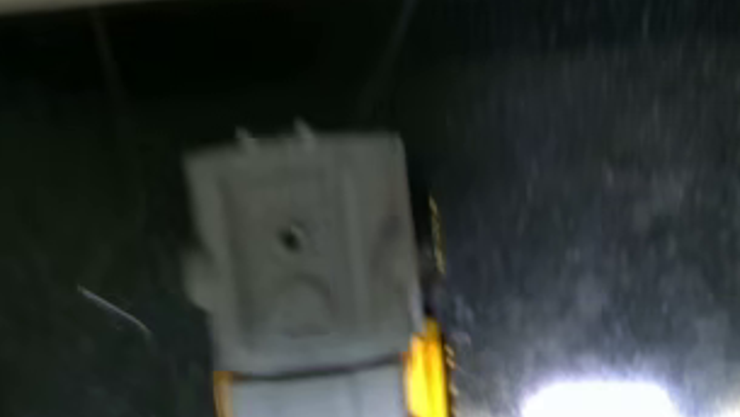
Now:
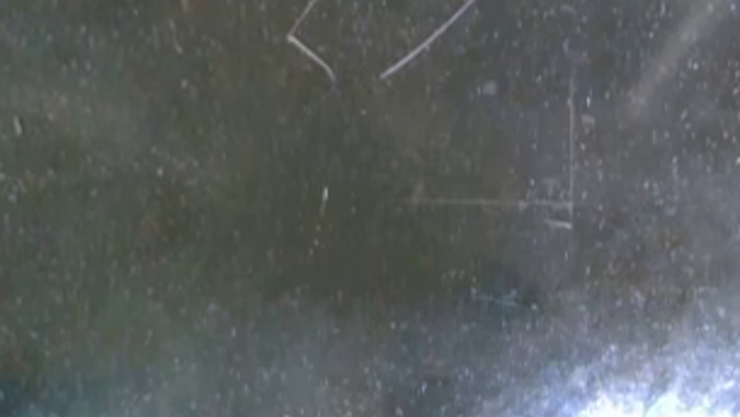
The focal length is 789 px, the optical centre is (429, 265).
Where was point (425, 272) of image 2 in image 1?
out of view
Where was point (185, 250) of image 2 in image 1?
out of view
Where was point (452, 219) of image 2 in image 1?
out of view
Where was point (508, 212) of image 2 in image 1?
out of view
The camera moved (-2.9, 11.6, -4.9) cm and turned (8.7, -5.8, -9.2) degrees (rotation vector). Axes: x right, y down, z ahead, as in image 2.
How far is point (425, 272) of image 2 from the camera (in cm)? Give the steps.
Same point in image 1: out of view, so can't triangulate
Depth ≈ 28.5 cm
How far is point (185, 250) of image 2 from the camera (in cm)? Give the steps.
Same point in image 1: out of view, so can't triangulate
Depth ≈ 29.0 cm
